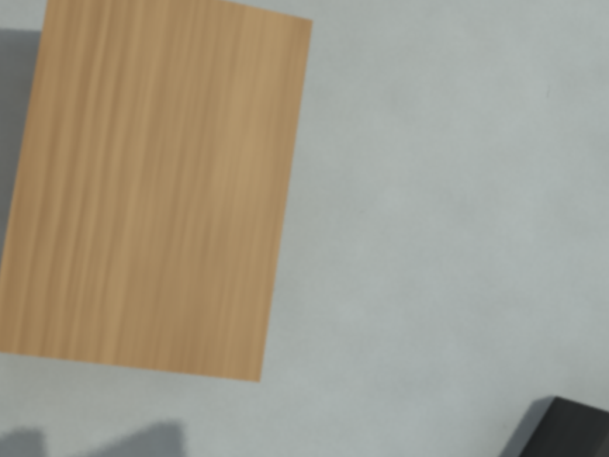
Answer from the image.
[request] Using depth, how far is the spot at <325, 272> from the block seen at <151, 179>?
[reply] The estimated distance from the block seen at <151, 179> to the spot at <325, 272> is 71 mm.
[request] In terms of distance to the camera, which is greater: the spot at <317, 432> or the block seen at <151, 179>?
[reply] Between the spot at <317, 432> and the block seen at <151, 179>, the object deeper in the scene is the spot at <317, 432>.
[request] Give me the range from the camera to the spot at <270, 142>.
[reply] From the viewpoint of this photo, the spot at <270, 142> is 148 mm away.
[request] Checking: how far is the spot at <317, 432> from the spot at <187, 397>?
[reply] A string stretched from the spot at <317, 432> to the spot at <187, 397> would measure 31 mm.
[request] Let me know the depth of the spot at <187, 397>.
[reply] Measured from the camera, the spot at <187, 397> is 193 mm away.
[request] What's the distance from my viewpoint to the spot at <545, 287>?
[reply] In this image, the depth of the spot at <545, 287> is roughly 221 mm.
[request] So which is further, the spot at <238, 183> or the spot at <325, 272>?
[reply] In terms of distance to the camera, between the spot at <238, 183> and the spot at <325, 272> the larger belongs to the spot at <325, 272>.
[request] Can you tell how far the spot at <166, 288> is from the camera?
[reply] From the viewpoint of this photo, the spot at <166, 288> is 142 mm away.
